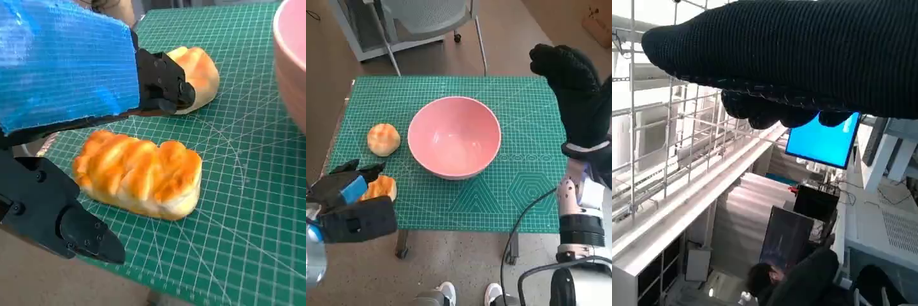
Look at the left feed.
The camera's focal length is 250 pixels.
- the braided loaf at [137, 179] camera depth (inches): 7.4
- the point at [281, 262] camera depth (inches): 6.7
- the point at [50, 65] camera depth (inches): 2.4
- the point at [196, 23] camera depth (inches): 15.9
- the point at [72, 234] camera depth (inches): 3.5
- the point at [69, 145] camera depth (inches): 11.0
